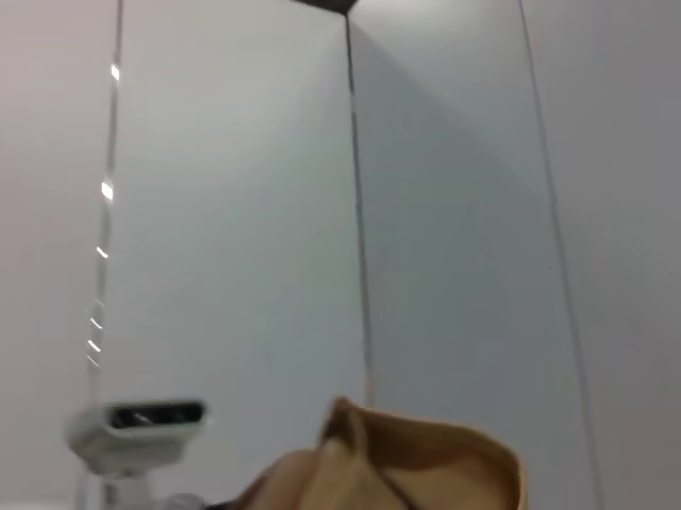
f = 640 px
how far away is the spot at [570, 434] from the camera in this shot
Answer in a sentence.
It's about 0.669 m away.
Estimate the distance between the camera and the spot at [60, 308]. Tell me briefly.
Depth: 0.830 m.
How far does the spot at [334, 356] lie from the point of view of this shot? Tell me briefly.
Around 0.969 m.
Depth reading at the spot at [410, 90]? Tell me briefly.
0.977 m, roughly.
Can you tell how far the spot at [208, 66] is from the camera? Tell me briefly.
Roughly 1.019 m.
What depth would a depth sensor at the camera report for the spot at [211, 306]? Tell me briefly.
0.913 m, roughly.
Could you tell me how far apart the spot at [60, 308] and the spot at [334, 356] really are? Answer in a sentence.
It's about 0.384 m.
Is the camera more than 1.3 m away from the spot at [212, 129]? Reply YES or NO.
NO
